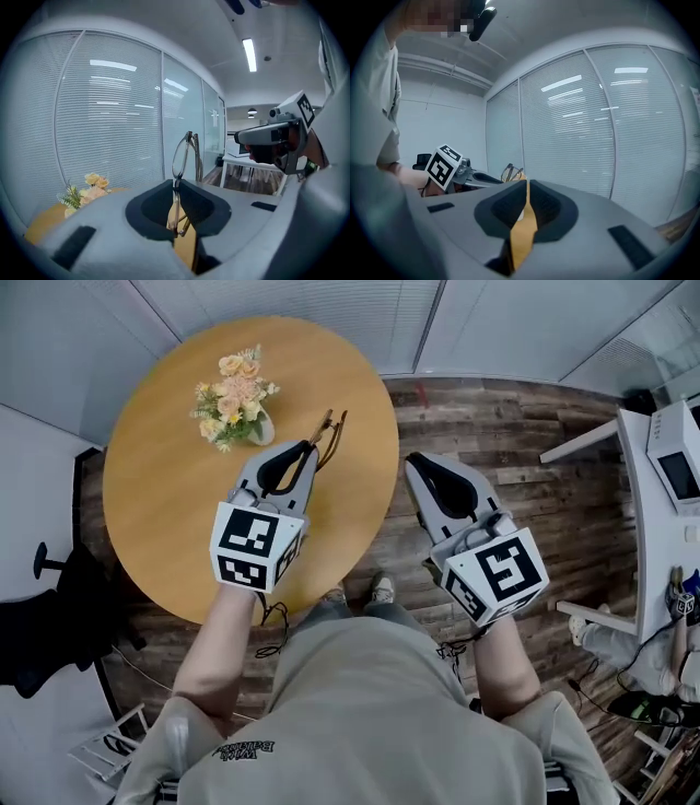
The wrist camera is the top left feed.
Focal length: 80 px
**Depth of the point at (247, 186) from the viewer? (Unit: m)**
1.247 m

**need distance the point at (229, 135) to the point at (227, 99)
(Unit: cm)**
169.9 cm

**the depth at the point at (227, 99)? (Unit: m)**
2.996 m

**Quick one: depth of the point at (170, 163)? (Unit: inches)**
43.6 in

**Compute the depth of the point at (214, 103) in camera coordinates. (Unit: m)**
2.173 m

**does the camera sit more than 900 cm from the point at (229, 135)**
No

